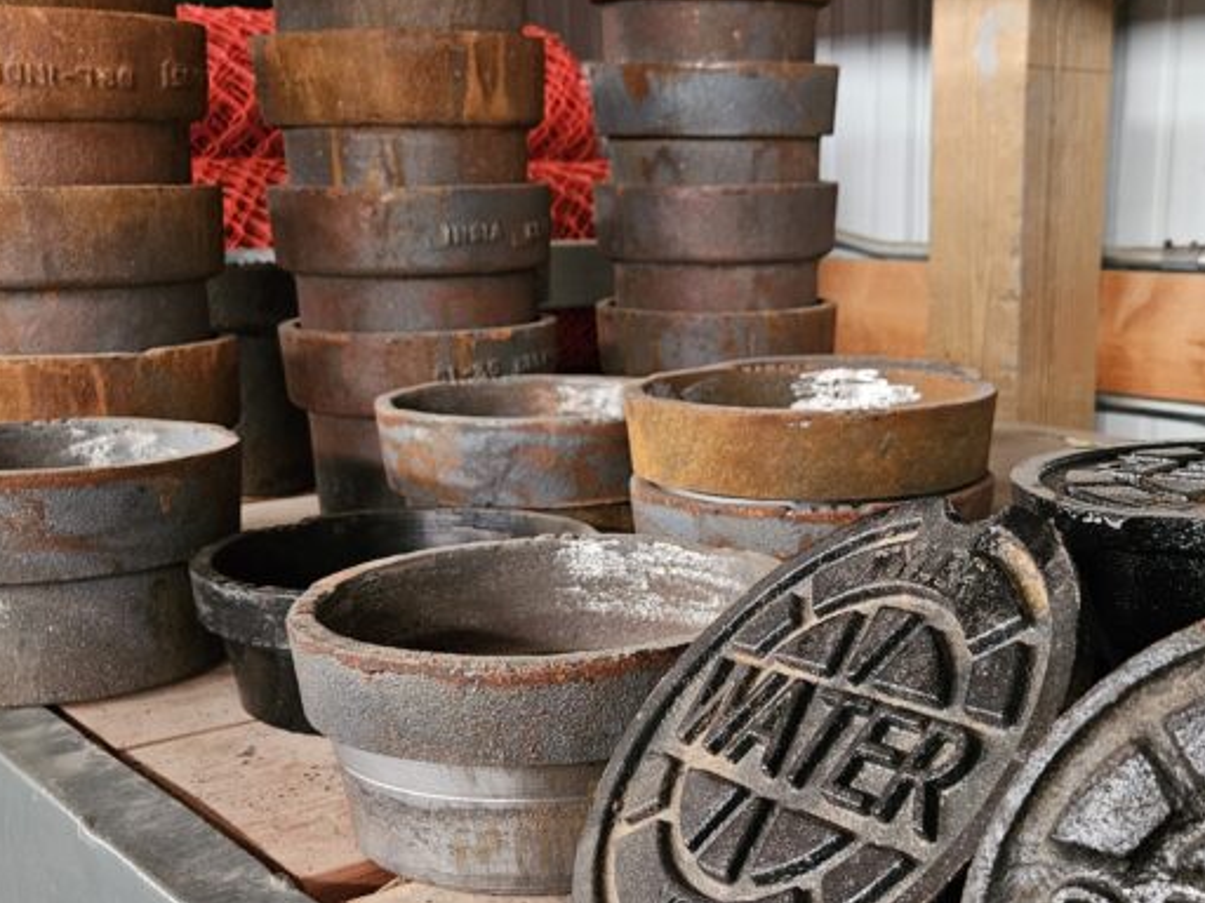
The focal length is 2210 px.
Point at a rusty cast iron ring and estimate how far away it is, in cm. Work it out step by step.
Position in the image: (495, 690)
Edge pixels: (351, 786), (756, 556)
Size in pixels = sqrt((756 - 351)**2 + (786 - 556)**2) = 466 px
Actual size ~ 15.5 cm
Distance = focal length * actual size / size in pixels = 2210 * 15.5 / 466 = 73.5 cm
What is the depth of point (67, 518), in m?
0.859
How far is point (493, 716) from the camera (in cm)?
70.2
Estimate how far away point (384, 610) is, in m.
0.802
